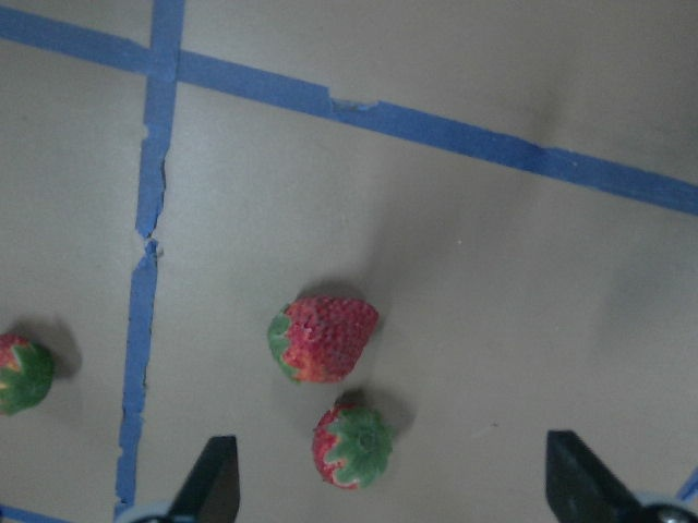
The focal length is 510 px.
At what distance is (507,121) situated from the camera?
16.0 cm

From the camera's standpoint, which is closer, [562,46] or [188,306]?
[562,46]

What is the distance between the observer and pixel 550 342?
0.627 ft

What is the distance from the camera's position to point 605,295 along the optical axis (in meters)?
0.182

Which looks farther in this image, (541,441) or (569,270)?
(541,441)

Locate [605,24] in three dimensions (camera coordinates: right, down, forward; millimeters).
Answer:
(74, -70, 147)

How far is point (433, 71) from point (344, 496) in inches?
7.31

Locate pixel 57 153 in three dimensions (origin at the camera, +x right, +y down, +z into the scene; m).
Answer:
(-0.103, -0.039, 0.177)

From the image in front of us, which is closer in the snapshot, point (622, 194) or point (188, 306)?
point (622, 194)

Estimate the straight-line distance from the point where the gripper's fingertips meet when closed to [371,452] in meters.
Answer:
0.032

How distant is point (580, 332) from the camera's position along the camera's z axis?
188 millimetres

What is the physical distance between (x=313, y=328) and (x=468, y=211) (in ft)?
0.216

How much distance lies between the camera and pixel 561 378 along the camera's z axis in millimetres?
197

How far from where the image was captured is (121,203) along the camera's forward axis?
0.182 m

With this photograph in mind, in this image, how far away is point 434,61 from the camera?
0.155 m

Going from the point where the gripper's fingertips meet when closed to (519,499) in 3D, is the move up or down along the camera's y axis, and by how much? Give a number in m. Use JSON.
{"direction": "down", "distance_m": 0.047}

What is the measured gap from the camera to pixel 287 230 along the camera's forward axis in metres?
0.182

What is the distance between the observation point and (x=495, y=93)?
0.157 meters

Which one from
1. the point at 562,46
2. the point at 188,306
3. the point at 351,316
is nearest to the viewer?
the point at 562,46

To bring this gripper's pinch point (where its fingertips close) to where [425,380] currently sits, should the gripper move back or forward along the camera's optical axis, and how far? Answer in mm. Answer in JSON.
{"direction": "forward", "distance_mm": 43}

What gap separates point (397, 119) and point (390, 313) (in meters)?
0.072

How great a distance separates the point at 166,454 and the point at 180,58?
0.561 feet

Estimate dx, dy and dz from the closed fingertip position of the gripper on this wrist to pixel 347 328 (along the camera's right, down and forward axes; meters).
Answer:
(-0.013, -0.035, 0.013)

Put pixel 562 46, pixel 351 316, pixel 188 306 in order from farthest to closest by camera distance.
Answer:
pixel 188 306
pixel 351 316
pixel 562 46

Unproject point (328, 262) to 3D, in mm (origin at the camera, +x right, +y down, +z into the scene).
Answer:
(-8, 0, 186)

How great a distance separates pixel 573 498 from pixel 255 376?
0.413 ft

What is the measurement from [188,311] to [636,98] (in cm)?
17.2
